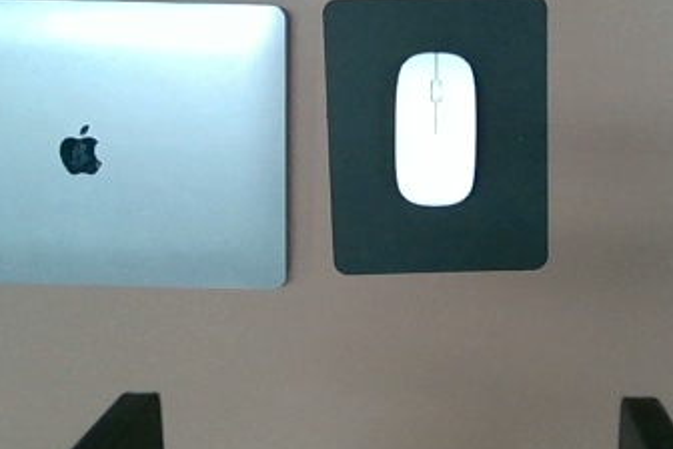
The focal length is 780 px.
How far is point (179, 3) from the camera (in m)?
0.564
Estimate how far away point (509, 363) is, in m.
0.611
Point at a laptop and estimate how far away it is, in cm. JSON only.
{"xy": [65, 143], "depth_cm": 56.9}
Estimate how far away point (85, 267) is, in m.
0.584
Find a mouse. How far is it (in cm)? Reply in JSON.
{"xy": [435, 133], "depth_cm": 56.4}
